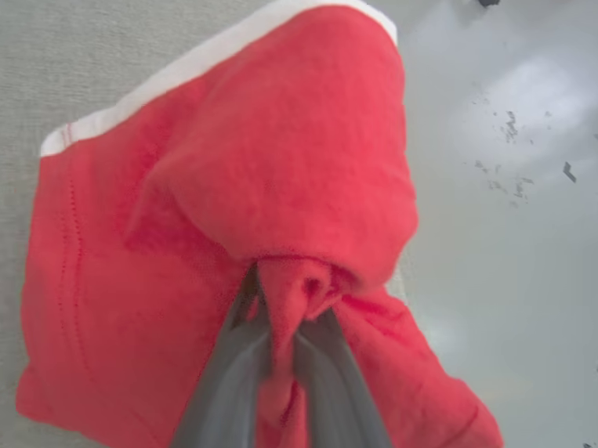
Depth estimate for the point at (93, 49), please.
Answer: Looks like 20.5 centimeters.
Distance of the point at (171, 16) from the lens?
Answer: Its depth is about 24.0 centimeters.
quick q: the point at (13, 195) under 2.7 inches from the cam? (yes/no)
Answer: no
